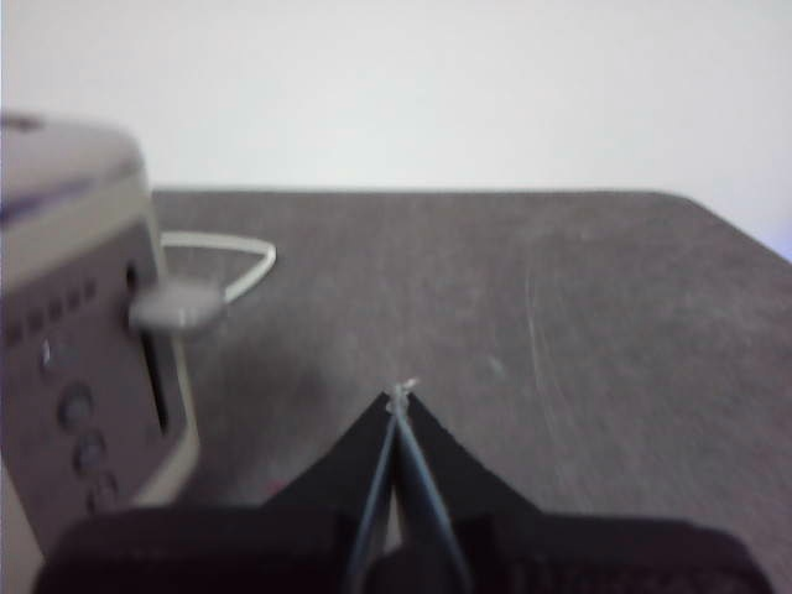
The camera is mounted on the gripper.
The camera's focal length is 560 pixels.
how far sideways is the button located at <76, 407> from the tool tip
Use mm. -> Left by 109 millimeters.
What's the distance from my viewpoint to the button located at <76, 407> in mm? -> 186 millimeters.
In the gripper's own coordinates, how far up or down is the button located at <76, 407> from its approach axis in mm? -> Down by 30 millimeters.
